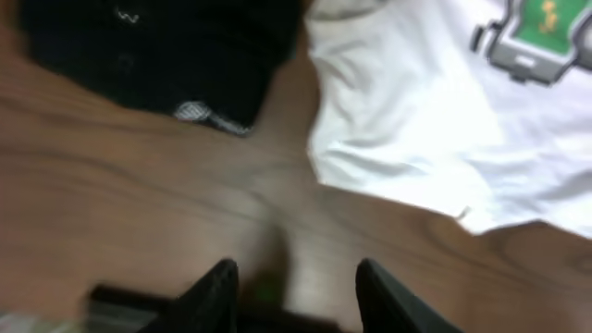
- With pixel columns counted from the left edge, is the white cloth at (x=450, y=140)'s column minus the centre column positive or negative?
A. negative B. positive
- B
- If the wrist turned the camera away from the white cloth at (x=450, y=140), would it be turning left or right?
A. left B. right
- A
